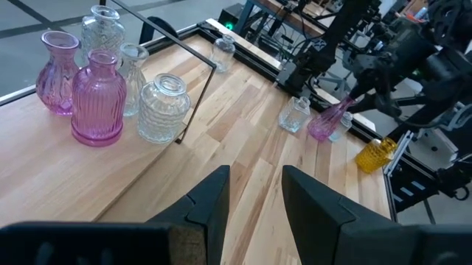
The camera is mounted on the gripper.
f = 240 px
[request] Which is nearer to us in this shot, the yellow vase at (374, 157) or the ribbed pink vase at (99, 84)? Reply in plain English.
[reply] The yellow vase at (374, 157) and the ribbed pink vase at (99, 84) differ in depth, and the closer of them is the ribbed pink vase.
